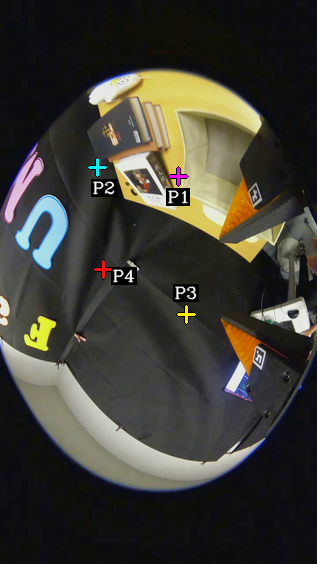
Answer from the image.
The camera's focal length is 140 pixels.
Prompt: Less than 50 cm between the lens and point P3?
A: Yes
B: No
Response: B: No

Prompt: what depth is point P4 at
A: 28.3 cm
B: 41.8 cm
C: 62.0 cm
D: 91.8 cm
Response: D: 91.8 cm

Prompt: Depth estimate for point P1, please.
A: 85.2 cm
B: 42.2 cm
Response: B: 42.2 cm

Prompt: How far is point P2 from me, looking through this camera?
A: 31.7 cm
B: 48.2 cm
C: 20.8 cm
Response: B: 48.2 cm

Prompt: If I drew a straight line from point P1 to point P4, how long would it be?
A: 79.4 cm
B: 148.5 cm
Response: A: 79.4 cm

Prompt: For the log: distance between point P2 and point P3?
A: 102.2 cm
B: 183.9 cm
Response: A: 102.2 cm

